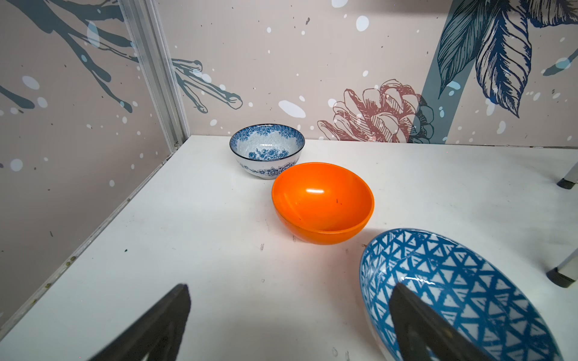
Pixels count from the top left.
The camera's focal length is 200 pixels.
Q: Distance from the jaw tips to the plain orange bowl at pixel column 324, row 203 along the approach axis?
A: 16.3 cm.
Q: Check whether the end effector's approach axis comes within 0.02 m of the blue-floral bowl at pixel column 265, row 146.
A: No.
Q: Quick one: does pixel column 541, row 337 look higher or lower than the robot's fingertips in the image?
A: Lower.
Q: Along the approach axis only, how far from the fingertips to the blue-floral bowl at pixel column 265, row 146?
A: 29.8 cm.
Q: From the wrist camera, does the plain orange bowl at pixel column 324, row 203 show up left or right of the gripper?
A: Right.
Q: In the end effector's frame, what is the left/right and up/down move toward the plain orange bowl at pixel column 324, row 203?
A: 5.1 cm right, 6.3 cm down.
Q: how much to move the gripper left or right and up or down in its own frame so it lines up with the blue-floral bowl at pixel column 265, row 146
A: 3.6 cm left, 3.4 cm down.
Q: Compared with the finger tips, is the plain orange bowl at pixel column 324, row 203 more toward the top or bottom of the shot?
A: Top.
